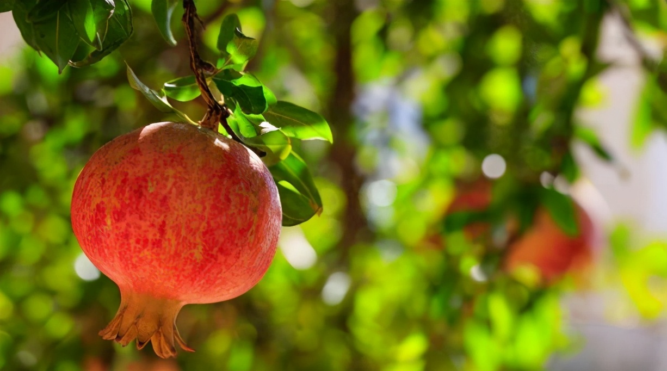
Judging by the image, how wide do you think the pomegranate @ x=173, y=226 is in metres? No need to be exact. Number only.
Answer: 0.09
Tell me how far into the scene the pomegranate @ x=173, y=226 sits, measured from the camera. (Unit: metres) No need to be exact. Number only.
Answer: 0.38
Compute the depth of the green leaf @ x=296, y=190 in camera coordinates. (Unit: metres) No need to be exact. Number only.
Answer: 0.47
Would the green leaf @ x=296, y=190 go between two walls 0.037 m apart? (Y/N)
Answer: Y
